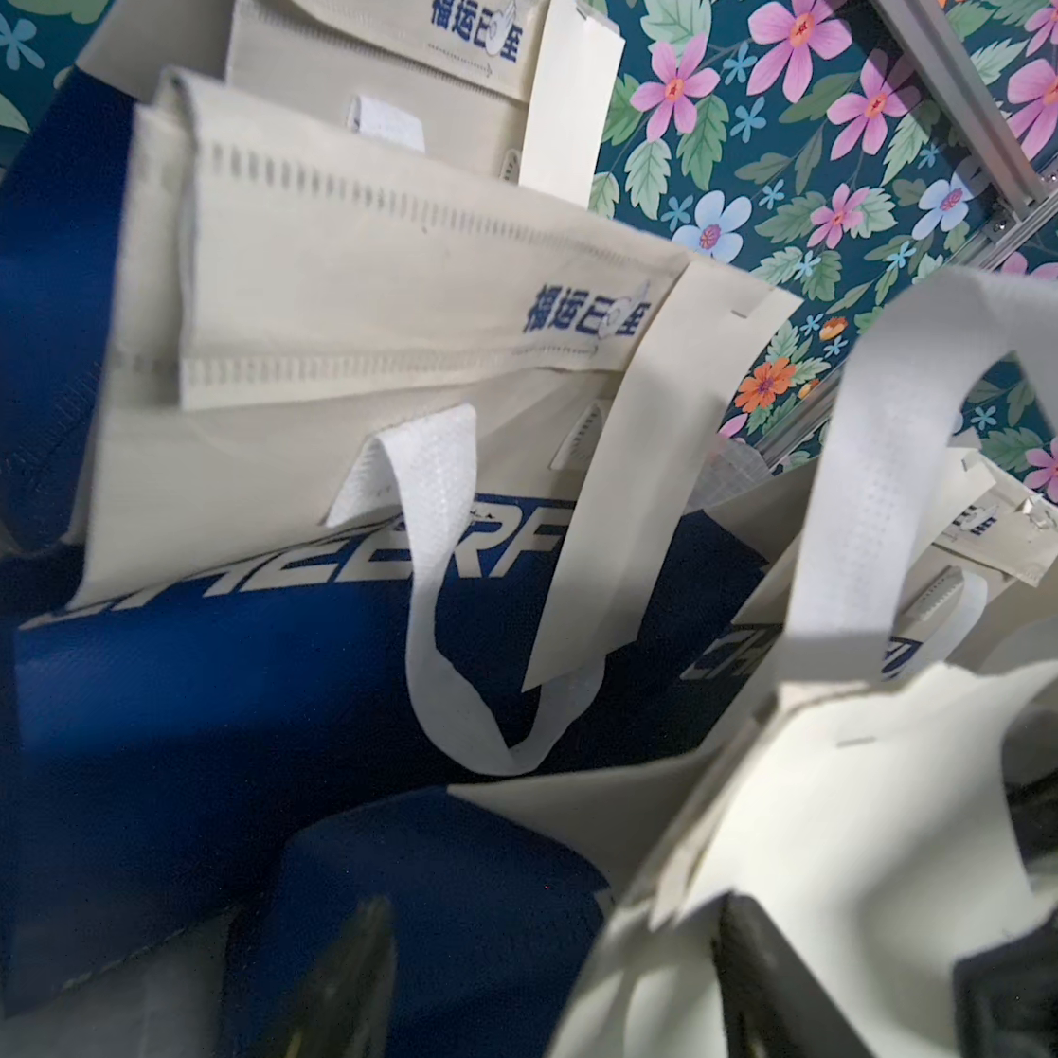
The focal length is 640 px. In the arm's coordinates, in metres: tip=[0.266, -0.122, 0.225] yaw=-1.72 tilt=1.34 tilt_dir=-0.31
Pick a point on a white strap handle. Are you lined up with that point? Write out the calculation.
White strap handle: pixel (417, 463)
Spot straight below the gripper: (566, 929)
Offset right in the image ≈ -0.041 m
Offset up in the image ≈ 0.075 m
Image right, in the arm's axes = (cos(yaw), sin(yaw)) = (cos(-1.72), sin(-1.72)) = (-0.149, -0.989)
Image up, in the arm's axes = (-sin(yaw), cos(yaw)) = (0.989, -0.149)
Move = offset right · image right + offset up · image up = -0.041 · (-0.149, -0.989) + 0.075 · (0.989, -0.149) = (0.080, 0.029) m
Target = tip + move = (0.266, -0.122) + (0.080, 0.029) = (0.346, -0.093) m
Length of the move = √(0.080² + 0.029²) = 0.085 m
Lined up (within 0.02 m)? 0.085 ≥ 0.02, so no
